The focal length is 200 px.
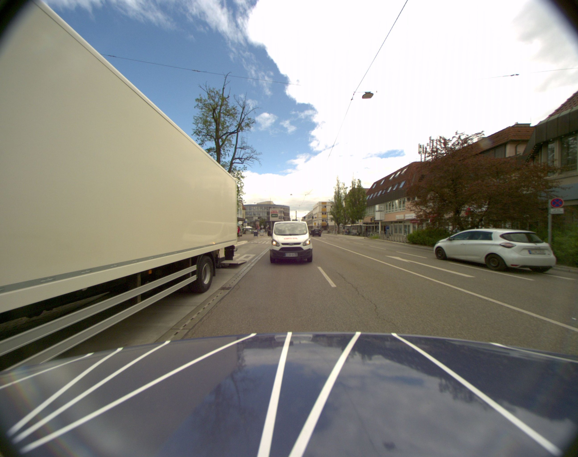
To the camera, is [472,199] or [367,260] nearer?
[367,260]

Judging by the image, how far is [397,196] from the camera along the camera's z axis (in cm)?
3706

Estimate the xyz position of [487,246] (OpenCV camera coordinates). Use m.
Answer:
(7.42, 0.58, 7.63)

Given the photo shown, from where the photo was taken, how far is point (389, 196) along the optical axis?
39981 mm

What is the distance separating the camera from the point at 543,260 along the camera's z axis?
5915 mm

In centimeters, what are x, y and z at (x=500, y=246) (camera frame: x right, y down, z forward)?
(734, 56, 707)

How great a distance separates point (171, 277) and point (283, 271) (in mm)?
4308

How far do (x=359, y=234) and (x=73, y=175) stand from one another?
47146mm

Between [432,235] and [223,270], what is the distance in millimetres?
19035

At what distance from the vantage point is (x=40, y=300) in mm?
1681

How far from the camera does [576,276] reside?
18.4 ft

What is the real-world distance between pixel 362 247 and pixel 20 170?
1773 cm

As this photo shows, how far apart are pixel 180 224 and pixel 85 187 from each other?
1781 mm

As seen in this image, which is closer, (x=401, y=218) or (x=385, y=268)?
(x=385, y=268)

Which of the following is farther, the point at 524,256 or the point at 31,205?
the point at 524,256

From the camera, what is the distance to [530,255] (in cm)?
623

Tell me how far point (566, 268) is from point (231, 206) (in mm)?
10134

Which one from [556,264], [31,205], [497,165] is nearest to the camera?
[31,205]

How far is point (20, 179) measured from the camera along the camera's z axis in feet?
5.17

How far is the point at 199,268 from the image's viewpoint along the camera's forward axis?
483 centimetres

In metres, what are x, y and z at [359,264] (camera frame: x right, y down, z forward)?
(3.15, 1.54, 9.29)

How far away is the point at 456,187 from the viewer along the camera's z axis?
14829mm

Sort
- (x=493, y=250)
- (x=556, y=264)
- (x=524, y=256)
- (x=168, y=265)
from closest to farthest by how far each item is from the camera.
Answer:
1. (x=168, y=265)
2. (x=556, y=264)
3. (x=524, y=256)
4. (x=493, y=250)
